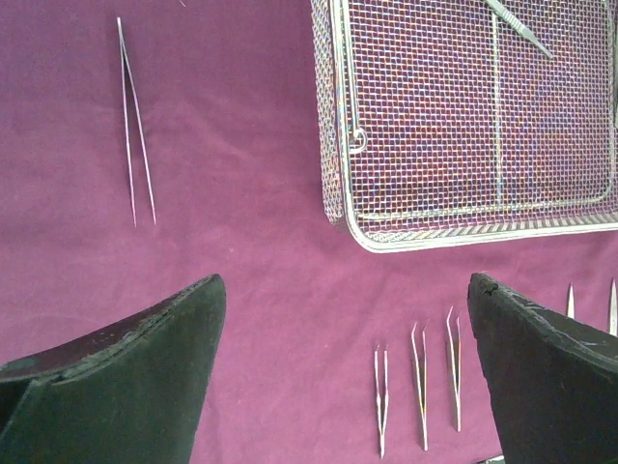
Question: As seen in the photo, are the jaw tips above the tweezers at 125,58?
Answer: no

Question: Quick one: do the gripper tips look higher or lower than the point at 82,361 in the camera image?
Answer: higher

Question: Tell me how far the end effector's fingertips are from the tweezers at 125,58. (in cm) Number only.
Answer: 22.8

